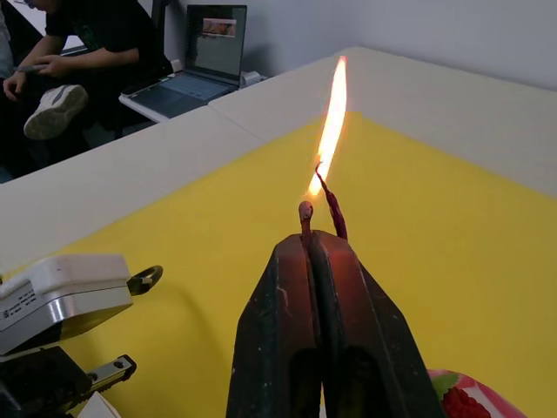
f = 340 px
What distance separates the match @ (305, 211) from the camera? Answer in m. 0.116 m
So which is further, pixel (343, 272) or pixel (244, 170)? Pixel (244, 170)
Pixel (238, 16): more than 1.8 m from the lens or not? No
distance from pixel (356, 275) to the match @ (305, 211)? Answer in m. 0.047 m
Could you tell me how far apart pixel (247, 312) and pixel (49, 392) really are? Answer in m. 0.141 m
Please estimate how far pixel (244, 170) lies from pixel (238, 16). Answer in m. 0.830 m
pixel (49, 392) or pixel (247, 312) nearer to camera Pixel (247, 312)
